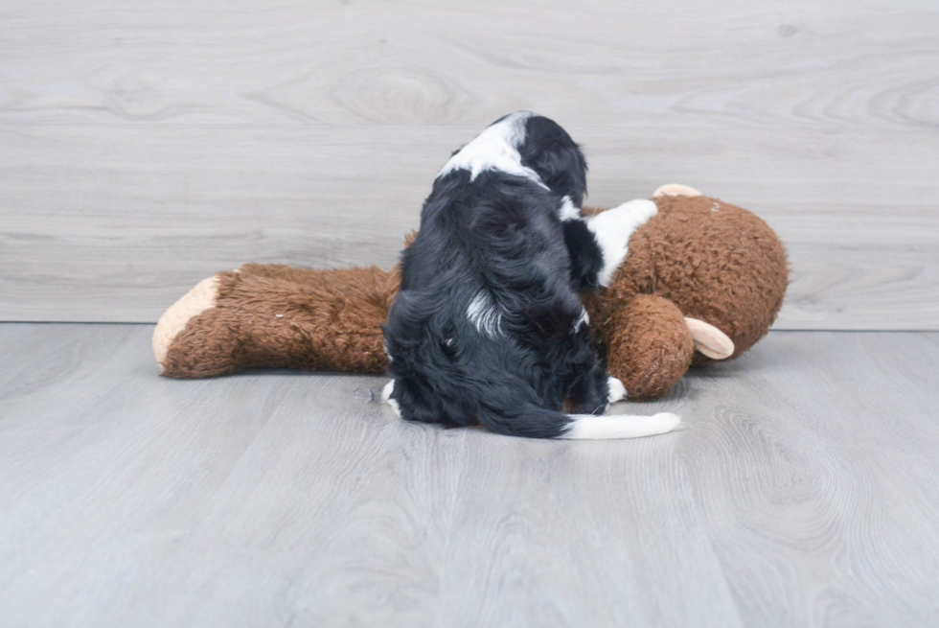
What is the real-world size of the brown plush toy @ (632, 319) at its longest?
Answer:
56.0 cm
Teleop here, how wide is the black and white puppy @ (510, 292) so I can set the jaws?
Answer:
16.2 cm
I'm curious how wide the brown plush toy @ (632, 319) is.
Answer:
16.9 cm
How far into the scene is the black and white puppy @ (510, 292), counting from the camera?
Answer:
85.3 cm
